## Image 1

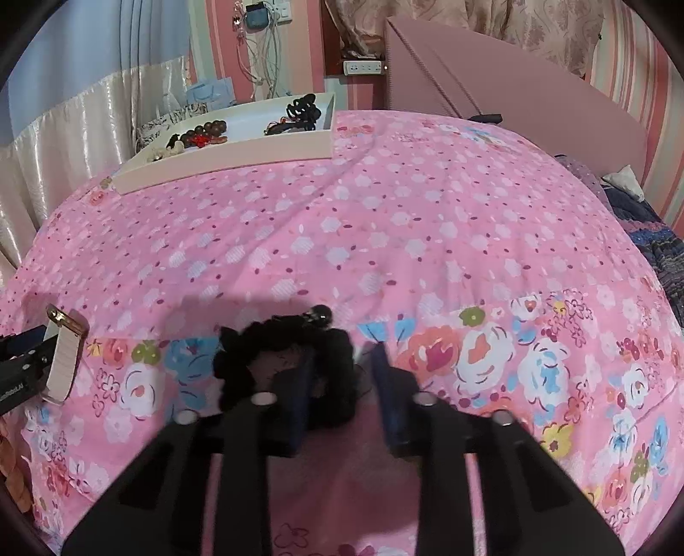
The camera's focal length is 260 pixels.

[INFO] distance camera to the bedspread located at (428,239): 17.7 cm
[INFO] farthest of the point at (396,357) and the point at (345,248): the point at (345,248)
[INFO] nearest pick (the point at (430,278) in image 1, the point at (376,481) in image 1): the point at (376,481) in image 1
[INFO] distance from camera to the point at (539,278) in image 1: 14.9 cm
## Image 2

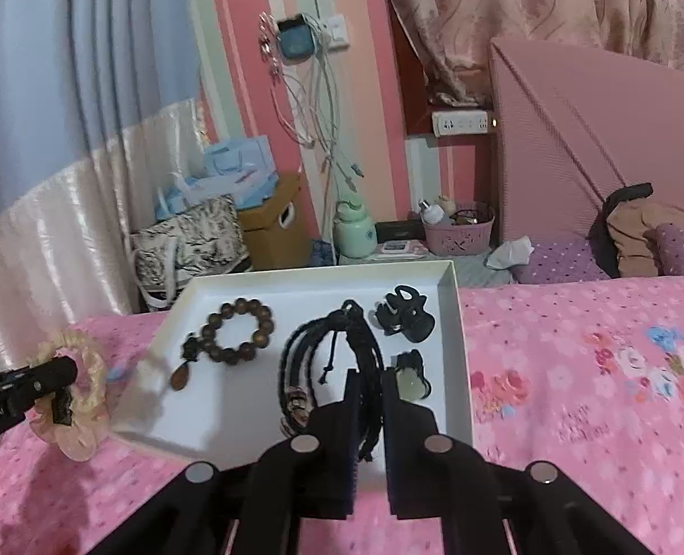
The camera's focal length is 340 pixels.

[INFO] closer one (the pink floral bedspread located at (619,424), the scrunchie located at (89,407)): the scrunchie
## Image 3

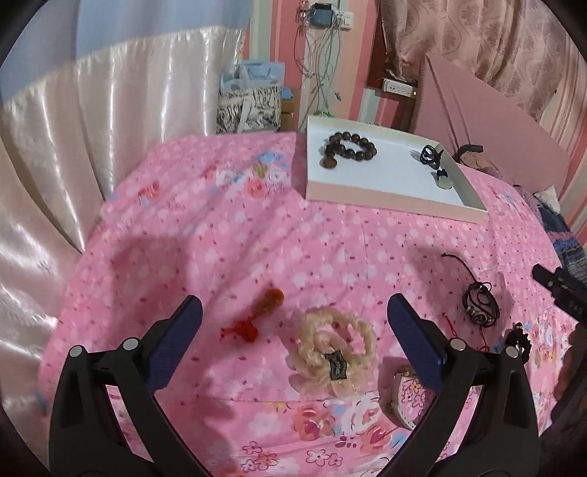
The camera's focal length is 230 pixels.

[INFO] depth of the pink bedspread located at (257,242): 25.3 cm
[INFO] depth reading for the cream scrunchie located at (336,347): 18.0 cm
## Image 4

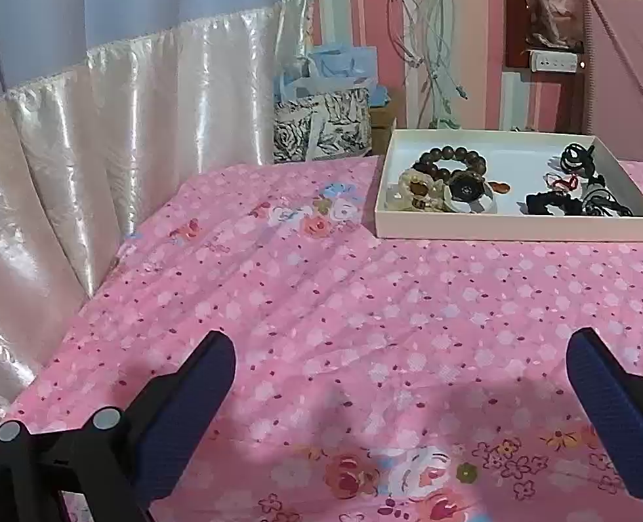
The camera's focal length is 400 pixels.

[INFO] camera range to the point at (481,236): 40.6 cm
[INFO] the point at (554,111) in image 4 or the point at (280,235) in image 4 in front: the point at (280,235) in image 4
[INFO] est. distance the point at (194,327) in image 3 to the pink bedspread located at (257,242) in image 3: 16.4 cm
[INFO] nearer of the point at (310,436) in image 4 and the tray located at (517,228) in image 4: the point at (310,436) in image 4
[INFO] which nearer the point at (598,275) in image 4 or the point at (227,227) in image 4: the point at (598,275) in image 4
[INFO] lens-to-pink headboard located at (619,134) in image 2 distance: 62.6 cm
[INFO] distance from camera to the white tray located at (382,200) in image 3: 29.9 cm
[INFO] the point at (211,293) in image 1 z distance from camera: 15.3 cm
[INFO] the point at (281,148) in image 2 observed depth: 93.1 cm
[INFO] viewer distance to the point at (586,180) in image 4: 47.3 cm
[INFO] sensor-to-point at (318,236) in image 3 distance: 27.0 cm
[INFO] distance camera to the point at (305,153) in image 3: 38.5 cm
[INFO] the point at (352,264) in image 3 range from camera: 24.9 cm
